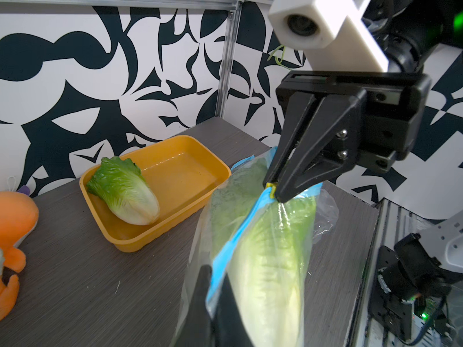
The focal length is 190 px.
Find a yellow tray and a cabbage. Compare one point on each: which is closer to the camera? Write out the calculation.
Yellow tray: pixel (183, 171), depth: about 62.2 cm
Cabbage: pixel (117, 183), depth: about 43.6 cm
Depths: 43.6 < 62.2
Closer to the camera: cabbage
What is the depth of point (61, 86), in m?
0.451
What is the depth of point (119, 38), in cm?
49.6
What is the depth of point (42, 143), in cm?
47.4
